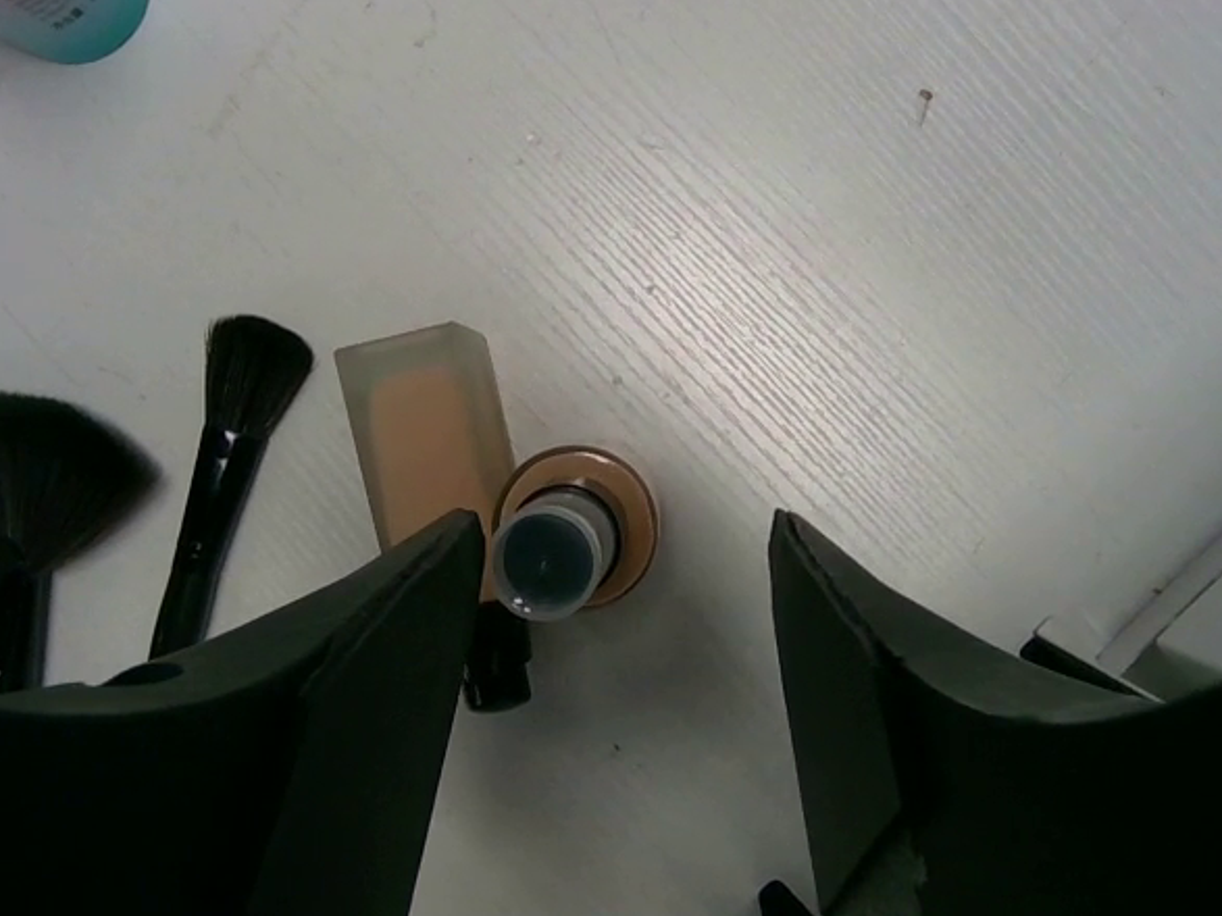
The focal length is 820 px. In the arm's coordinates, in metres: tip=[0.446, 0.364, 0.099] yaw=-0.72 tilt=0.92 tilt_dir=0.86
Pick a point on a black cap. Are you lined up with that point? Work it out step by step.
Black cap: at (498, 688)
Spot straight below the gripper: (624, 532)
Error right in the image ≈ -0.035 m
Error up in the image ≈ -0.045 m
Image right, in the arm's axes = (cos(yaw), sin(yaw)) = (cos(-0.72), sin(-0.72)) = (0.752, -0.659)
Image up, in the arm's axes = (-sin(yaw), cos(yaw)) = (0.659, 0.752)
Move = error right × image right + error up × image up = -0.035 × (0.752, -0.659) + (-0.045) × (0.659, 0.752) = (-0.056, -0.011) m
Target = tip + move = (0.446, 0.364) + (-0.056, -0.011) = (0.390, 0.353) m
Length of the move = √((-0.056)² + (-0.011)²) = 0.057 m
Lined up (within 0.02 m)? 0.057 ≥ 0.02, so no
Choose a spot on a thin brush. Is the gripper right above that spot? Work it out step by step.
Thin brush: at (257, 361)
Spot straight below the gripper: (624, 532)
Error right in the image ≈ -0.104 m
Error up in the image ≈ 0.039 m
Image right, in the arm's axes = (cos(yaw), sin(yaw)) = (cos(-0.72), sin(-0.72)) = (0.752, -0.659)
Image up, in the arm's axes = (-sin(yaw), cos(yaw)) = (0.659, 0.752)
Move = error right × image right + error up × image up = -0.104 × (0.752, -0.659) + 0.039 × (0.659, 0.752) = (-0.053, 0.098) m
Target = tip + move = (0.446, 0.364) + (-0.053, 0.098) = (0.393, 0.462) m
Length of the move = √((-0.053)² + 0.098²) = 0.111 m
Lined up (within 0.02 m)? 0.111 ≥ 0.02, so no
